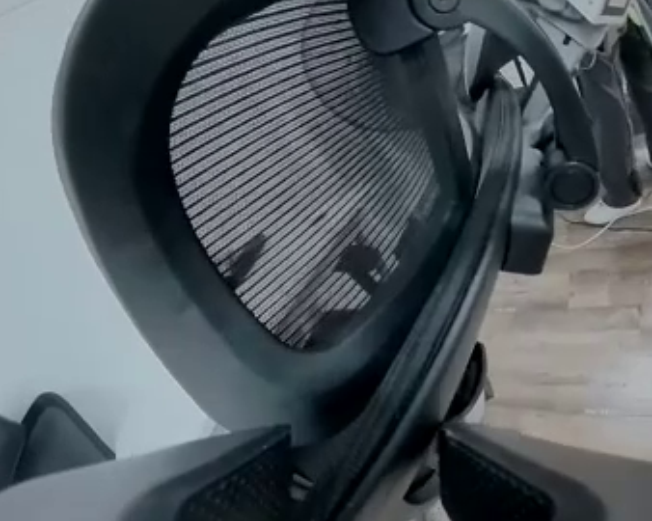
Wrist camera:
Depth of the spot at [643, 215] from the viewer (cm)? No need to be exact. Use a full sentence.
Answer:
The camera is separated from the spot at [643, 215] by 81 cm.
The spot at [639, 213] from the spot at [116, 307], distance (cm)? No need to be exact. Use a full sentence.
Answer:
Measured point to point, the spot at [639, 213] and the spot at [116, 307] are 204 cm apart.
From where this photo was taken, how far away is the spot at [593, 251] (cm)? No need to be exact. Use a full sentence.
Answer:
Seen from the camera, the spot at [593, 251] lies at a depth of 91 cm.
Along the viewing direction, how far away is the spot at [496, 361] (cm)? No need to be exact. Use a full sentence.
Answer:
The distance between the lens and the spot at [496, 361] is 95 cm.
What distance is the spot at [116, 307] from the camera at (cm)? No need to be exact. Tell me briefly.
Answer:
The scene depth at the spot at [116, 307] is 84 cm.
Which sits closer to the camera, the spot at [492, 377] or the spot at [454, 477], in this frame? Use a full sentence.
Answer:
Of the spot at [454, 477] and the spot at [492, 377], the one nearer the lens is the spot at [454, 477].
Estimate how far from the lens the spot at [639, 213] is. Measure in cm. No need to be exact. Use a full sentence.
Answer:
The z-distance from the camera to the spot at [639, 213] is 83 cm.
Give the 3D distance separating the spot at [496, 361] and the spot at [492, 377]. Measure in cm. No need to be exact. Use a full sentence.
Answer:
The distance from the spot at [496, 361] to the spot at [492, 377] is 7 cm.
